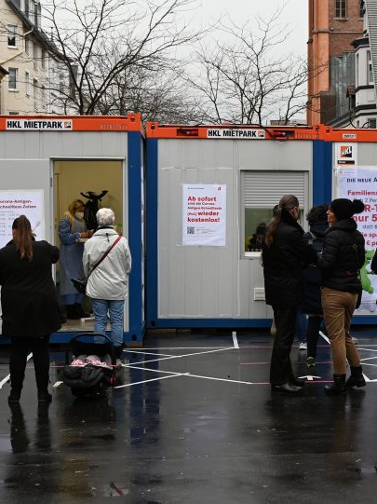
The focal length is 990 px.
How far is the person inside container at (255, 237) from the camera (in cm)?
1343.4
